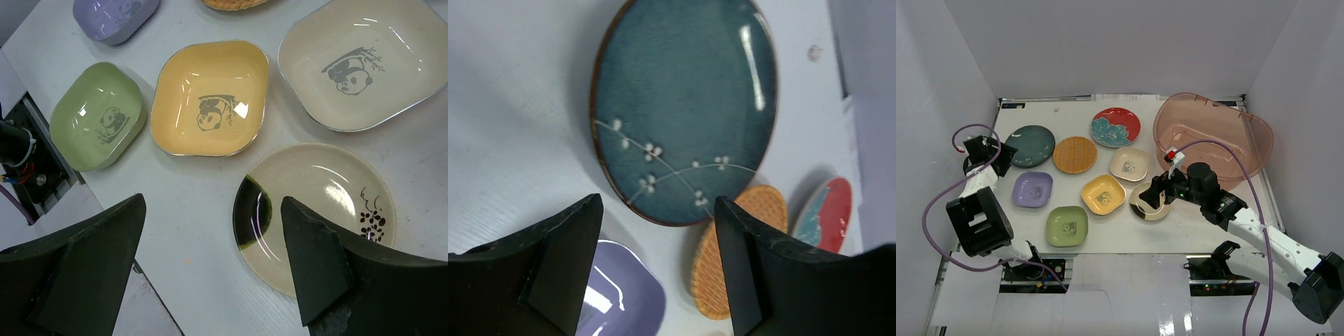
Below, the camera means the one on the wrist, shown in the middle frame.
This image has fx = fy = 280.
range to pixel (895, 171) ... 552 mm
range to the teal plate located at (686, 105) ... 247 mm
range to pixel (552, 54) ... 180 mm
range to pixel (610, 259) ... 235 mm
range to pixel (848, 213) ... 520 mm
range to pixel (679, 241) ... 294 mm
